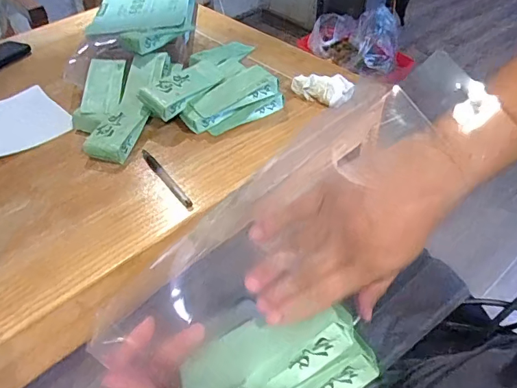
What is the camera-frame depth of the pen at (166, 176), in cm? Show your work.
Edge pixels: (141, 151), (192, 207)
Physical span across the line of sight ≈ 10.2 cm
Span in pixels = sqrt((192 - 141)^2 + (207 - 151)^2) = 76 px
Focal length ≈ 440 px
Distance from the camera = focal length * physical span / span in pixels = 440 * 10.2 / 76 = 59.1 cm
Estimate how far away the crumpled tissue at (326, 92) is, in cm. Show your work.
Edge pixels: (290, 87), (354, 87)
Physical span across the line of sight ≈ 10.3 cm
Span in pixels = 354 - 290 = 64 px
Distance from the camera = focal length * physical span / span in pixels = 440 * 10.3 / 64 = 70.8 cm
